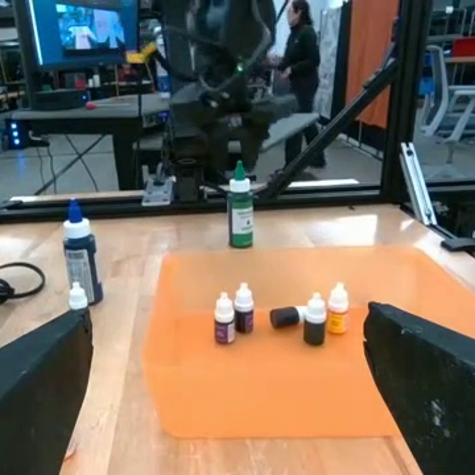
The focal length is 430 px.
Is pulling the small dark food coloring bottle at 244,305 to the right in the photo a way to move it away from the blue-topped bottle at 81,243?
Answer: Yes.
Which vertical edge of the picture, left or right, is furthest from the blue-topped bottle at 81,243?
Answer: Right.
